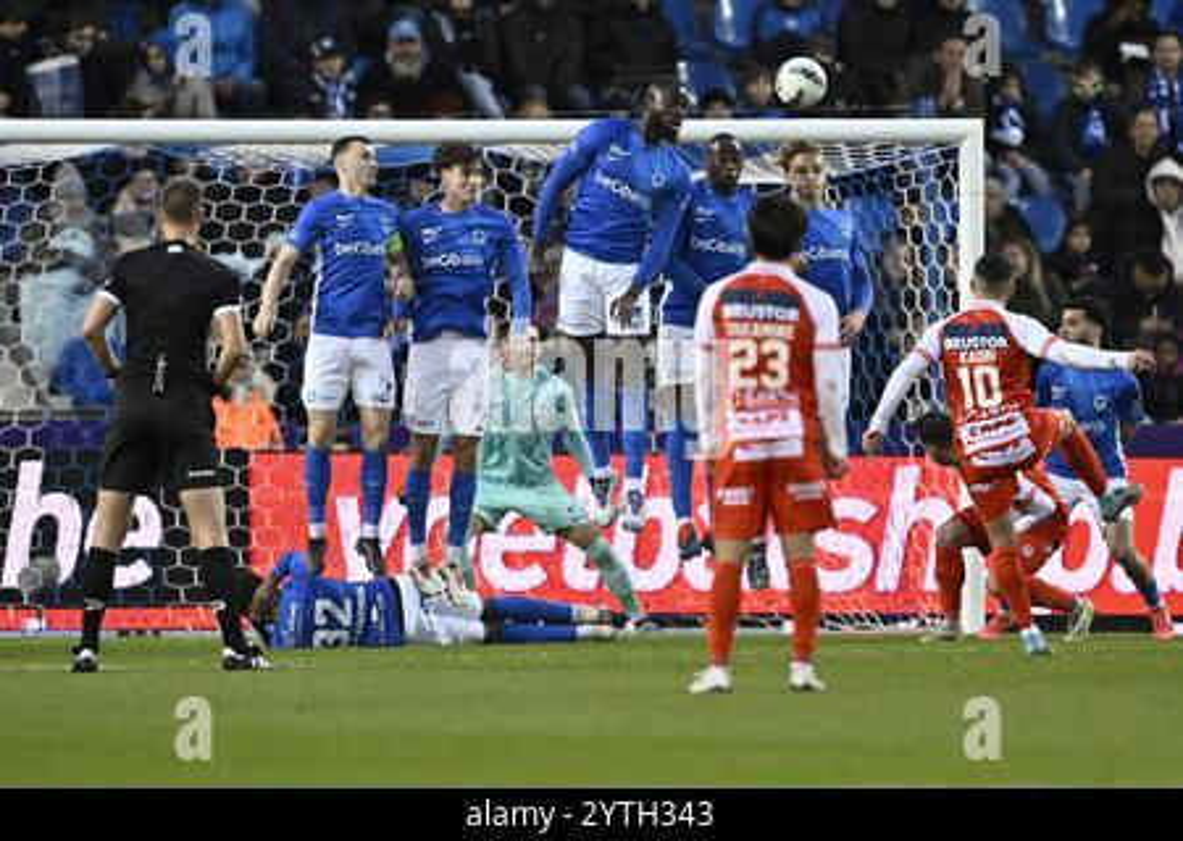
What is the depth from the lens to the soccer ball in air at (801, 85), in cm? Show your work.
Edges: (774, 82), (828, 83)
Physical size across the view: about 32.0 cm
Apparent size = sqrt((828 - 774)^2 + (83 - 82)^2) = 54 px
Focal length: about 2930 px
Distance = focal length * physical size / apparent size = 2930 * 32.0 / 54 = 1736.3 cm
